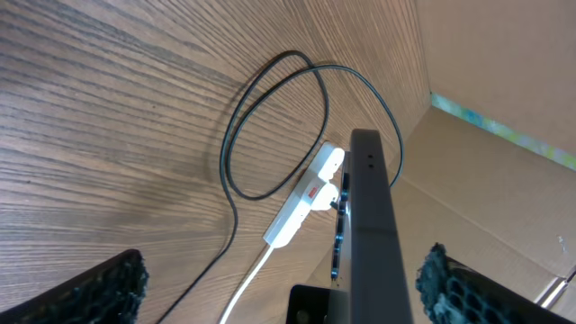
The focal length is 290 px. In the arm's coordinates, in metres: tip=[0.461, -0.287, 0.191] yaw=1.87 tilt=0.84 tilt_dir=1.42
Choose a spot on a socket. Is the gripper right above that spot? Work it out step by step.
Socket: pixel (304, 198)
Spot straight below the gripper: (79, 63)
Error right in the image ≈ 0.197 m
Error up in the image ≈ -0.287 m
Image right, in the arm's axes = (cos(yaw), sin(yaw)) = (cos(1.87), sin(1.87)) = (-0.295, 0.956)
Image up, in the arm's axes = (-sin(yaw), cos(yaw)) = (-0.956, -0.295)
Move = error right × image right + error up × image up = 0.197 × (-0.295, 0.956) + (-0.287) × (-0.956, -0.295) = (0.216, 0.273) m
Goal = tip + move = (0.461, -0.287) + (0.216, 0.273) = (0.677, -0.014) m
Length of the move = √(0.216² + 0.273²) = 0.348 m
Lined up (within 0.02 m)? 0.348 ≥ 0.02, so no
